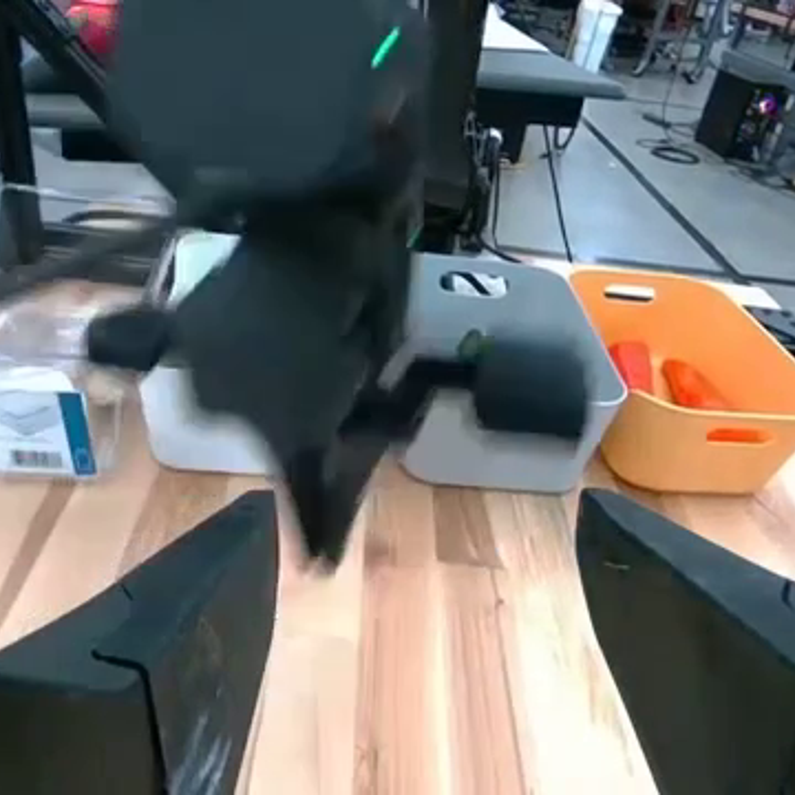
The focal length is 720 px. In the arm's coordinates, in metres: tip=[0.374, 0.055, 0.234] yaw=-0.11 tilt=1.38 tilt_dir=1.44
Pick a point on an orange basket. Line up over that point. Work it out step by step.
Orange basket: at (674, 449)
Going straight down, the gripper lands: below the image
Error right in the image ~ 0.213 m
Error up in the image ~ 0.296 m
Image right, in the arm's axes = (cos(yaw), sin(yaw)) = (cos(-0.11), sin(-0.11)) = (0.994, -0.110)
Image up, in the arm's axes = (-sin(yaw), cos(yaw)) = (0.110, 0.994)
Move = error right * image right + error up * image up = 0.213 * (0.994, -0.110) + 0.296 * (0.110, 0.994) = (0.244, 0.271) m
Target = tip + move = (0.374, 0.055) + (0.244, 0.271) = (0.618, 0.326) m
Length of the move = sqrt(0.244**2 + 0.271**2) = 0.365 m
Lined up already (within 0.02 m)? 0.365 >= 0.02, so no
